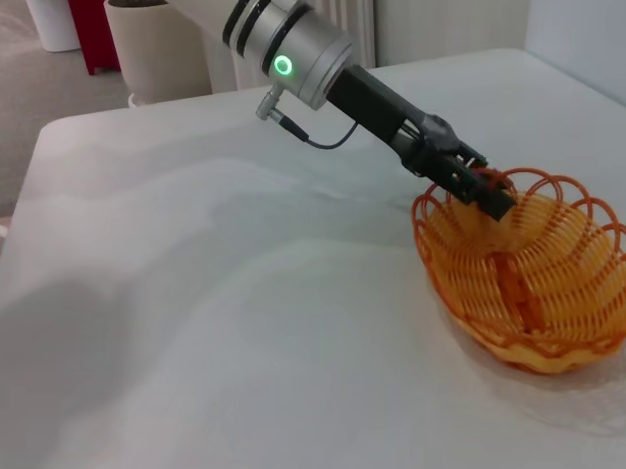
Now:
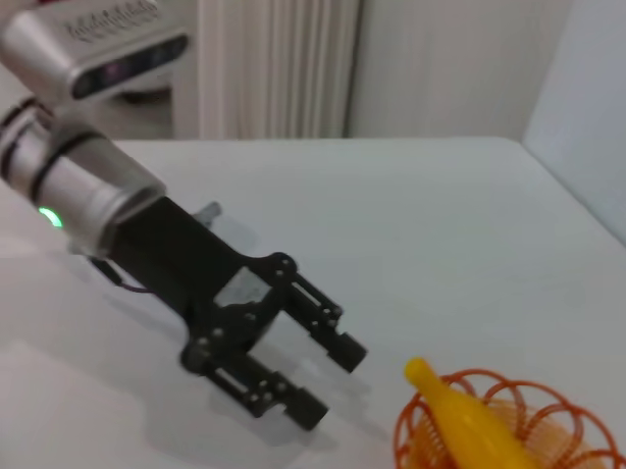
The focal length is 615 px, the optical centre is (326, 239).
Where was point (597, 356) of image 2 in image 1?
[590, 174]
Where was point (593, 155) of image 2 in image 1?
[578, 38]
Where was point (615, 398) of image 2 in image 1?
[606, 196]
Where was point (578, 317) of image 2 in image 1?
[573, 154]
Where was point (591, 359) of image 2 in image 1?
[585, 177]
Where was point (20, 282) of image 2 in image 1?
[119, 193]
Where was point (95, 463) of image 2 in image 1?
[199, 281]
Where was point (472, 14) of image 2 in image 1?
out of view
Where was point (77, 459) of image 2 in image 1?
[186, 281]
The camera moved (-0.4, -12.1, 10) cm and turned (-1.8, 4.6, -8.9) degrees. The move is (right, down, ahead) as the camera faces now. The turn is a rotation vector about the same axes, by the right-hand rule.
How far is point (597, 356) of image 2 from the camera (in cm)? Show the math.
In image 1: (590, 174)
Lens distortion: small
Corrected for the turn = (590, 174) rotated by (1.8, -4.6, 8.9) degrees = (542, 194)
Shift in y = 194 − 356 = -162 px
Pixels from centre = 194 − 239 = -45 px
Depth = (focal length × move down − pixels from centre × move ahead) / shift = (615 × (-12.1) − (-45) × 10) / (-162) = (-7441.5 − (-450)) / (-162) = -6991.5 / (-162) = 43.2 cm
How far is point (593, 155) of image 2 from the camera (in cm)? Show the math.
In image 1: (578, 38)
Lens distortion: small
Corrected for the turn = (578, 38) rotated by (1.8, -4.6, 8.9) degrees = (553, 60)
Shift in y = 60 − 155 = -95 px
Pixels from centre = 60 − 239 = -179 px
Depth = (focal length × move down − pixels from centre × move ahead) / shift = (615 × (-12.1) − (-179) × 10) / (-95) = (-7441.5 − (-1790)) / (-95) = -5651.5 / (-95) = 59.5 cm
